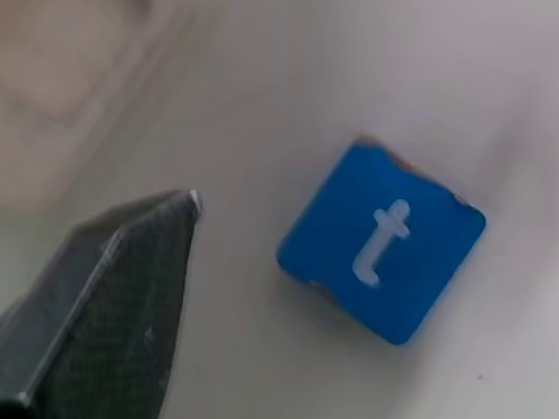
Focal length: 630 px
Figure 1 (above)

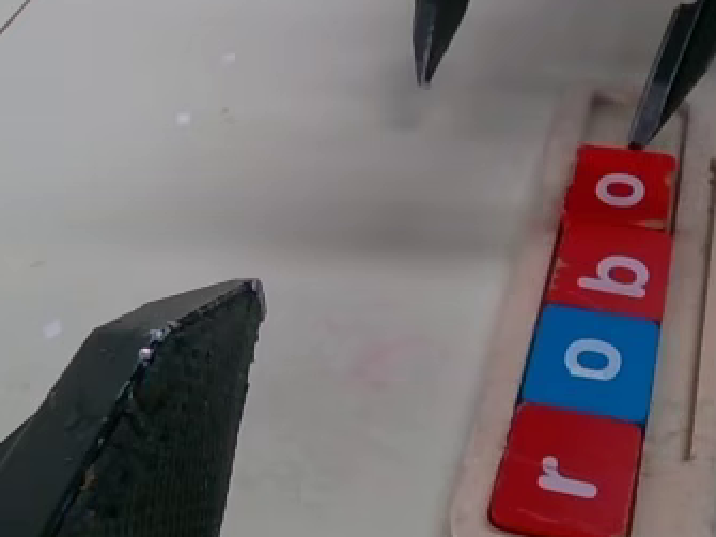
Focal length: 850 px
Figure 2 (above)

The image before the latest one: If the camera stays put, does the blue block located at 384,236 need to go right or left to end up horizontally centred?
left
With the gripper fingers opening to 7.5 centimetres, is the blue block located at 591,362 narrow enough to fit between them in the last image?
yes
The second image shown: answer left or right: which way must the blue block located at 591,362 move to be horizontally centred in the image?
left
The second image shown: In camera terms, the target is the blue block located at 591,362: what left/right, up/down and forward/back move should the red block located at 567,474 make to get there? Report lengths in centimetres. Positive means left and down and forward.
-0.8, -2.3, 1.9
